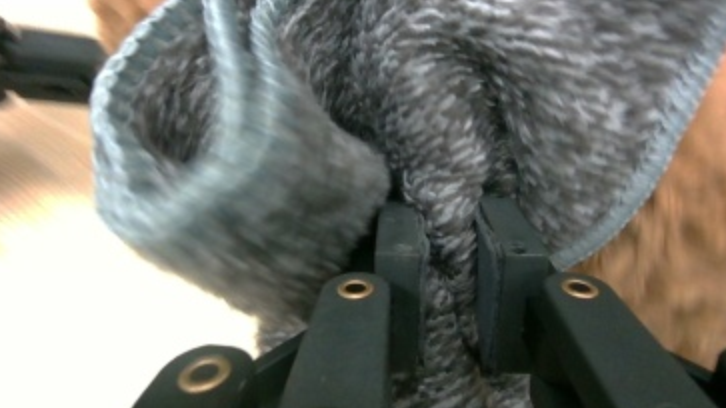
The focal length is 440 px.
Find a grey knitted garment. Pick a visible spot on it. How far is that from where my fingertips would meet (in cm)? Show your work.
Where the fingertips would meet: at (437, 217), depth ≈ 11.2 cm
Grey knitted garment: at (331, 77), depth ≈ 9.1 cm
Forward = object depth − fingertip depth = 9.1 − 11.2 = -2.1 cm
Right of the fingertips ≈ -2.4 cm
Down from the fingertips ≈ -3.1 cm
Straight-line distance = √(forward² + right² + down²) = √((-2.1)² + (-2.4)² + (-3.1)²) = 4.4 cm
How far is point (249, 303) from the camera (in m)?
0.09
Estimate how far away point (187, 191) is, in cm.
7.3
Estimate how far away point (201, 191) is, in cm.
7.3
